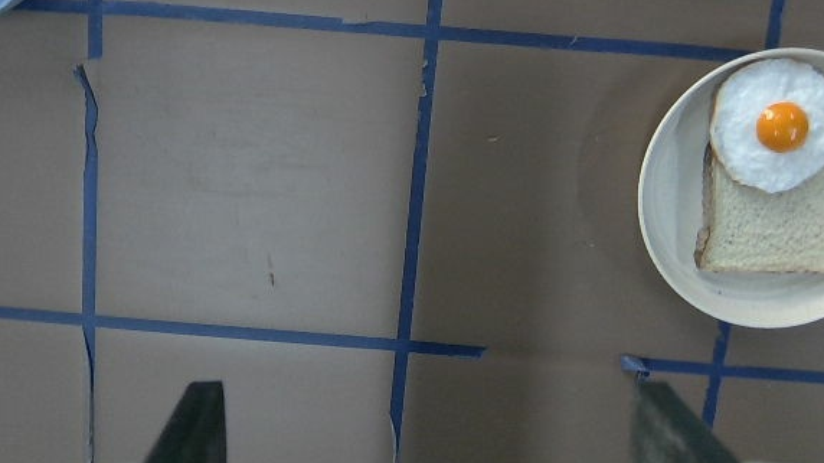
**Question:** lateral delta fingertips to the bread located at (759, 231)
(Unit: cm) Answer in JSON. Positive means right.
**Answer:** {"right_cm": 25.8}

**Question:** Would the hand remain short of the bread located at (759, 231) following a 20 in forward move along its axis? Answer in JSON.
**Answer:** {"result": false}

